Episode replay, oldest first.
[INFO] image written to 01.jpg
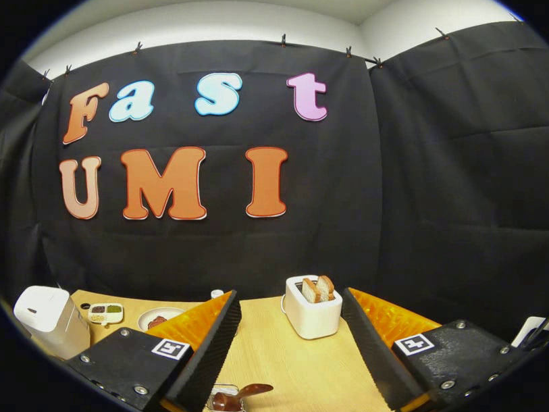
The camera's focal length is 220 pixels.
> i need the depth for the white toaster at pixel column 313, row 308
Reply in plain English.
Looks like 48.3 cm.
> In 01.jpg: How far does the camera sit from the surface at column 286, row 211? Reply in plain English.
Roughly 83.8 cm.
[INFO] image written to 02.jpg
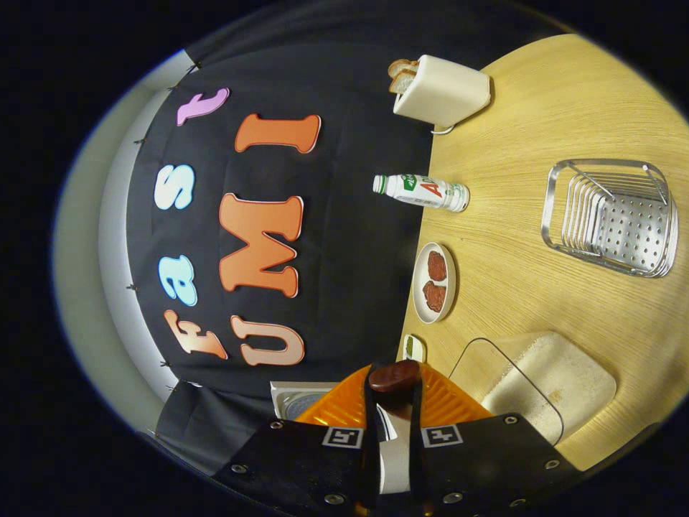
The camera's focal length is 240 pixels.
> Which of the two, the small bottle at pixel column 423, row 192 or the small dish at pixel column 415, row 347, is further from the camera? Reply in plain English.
The small dish is farther.
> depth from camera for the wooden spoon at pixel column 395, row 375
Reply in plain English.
Depth: 10.4 cm.
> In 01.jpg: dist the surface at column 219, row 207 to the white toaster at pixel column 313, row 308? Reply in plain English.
It comes to 52.7 cm.
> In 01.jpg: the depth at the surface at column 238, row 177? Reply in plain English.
Looks like 80.2 cm.
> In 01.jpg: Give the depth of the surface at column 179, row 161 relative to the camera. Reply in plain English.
The surface at column 179, row 161 sits about 76.2 cm away.
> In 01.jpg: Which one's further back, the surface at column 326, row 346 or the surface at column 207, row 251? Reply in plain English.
It would be the surface at column 207, row 251.
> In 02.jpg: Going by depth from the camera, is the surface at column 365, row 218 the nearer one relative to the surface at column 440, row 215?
no
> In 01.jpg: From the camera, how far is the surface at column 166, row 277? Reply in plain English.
80.5 cm from the camera.
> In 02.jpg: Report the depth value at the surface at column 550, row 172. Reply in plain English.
Roughly 18.1 cm.
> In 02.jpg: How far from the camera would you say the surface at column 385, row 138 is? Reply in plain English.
Roughly 62.9 cm from the viewpoint.
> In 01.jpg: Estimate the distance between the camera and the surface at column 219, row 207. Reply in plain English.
About 80.5 cm from the camera.
